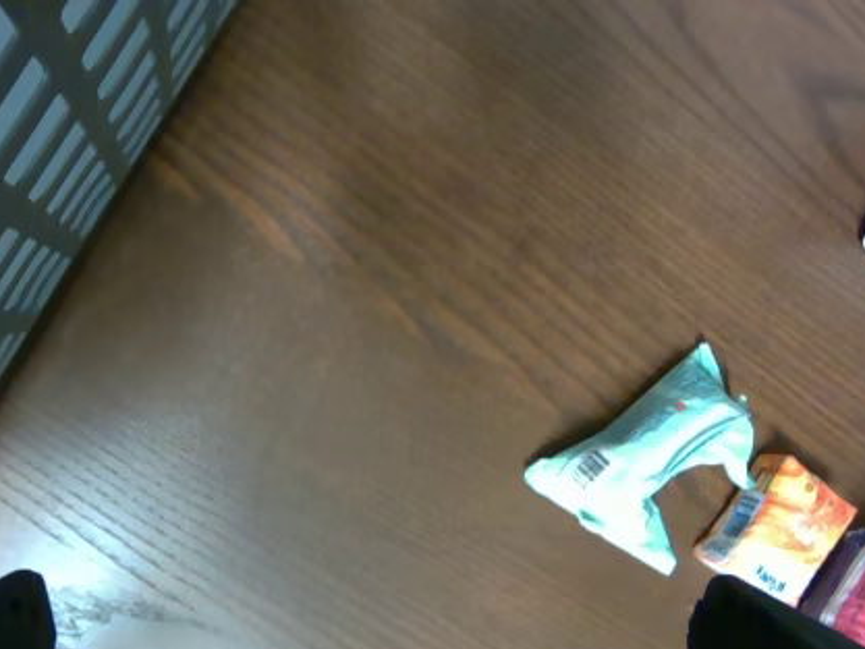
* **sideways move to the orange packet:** Right by 21.4 centimetres
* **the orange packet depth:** 35.8 centimetres
